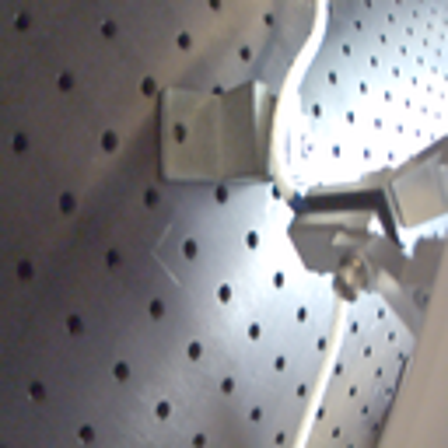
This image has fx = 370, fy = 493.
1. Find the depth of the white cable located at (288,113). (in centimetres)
14.4 centimetres
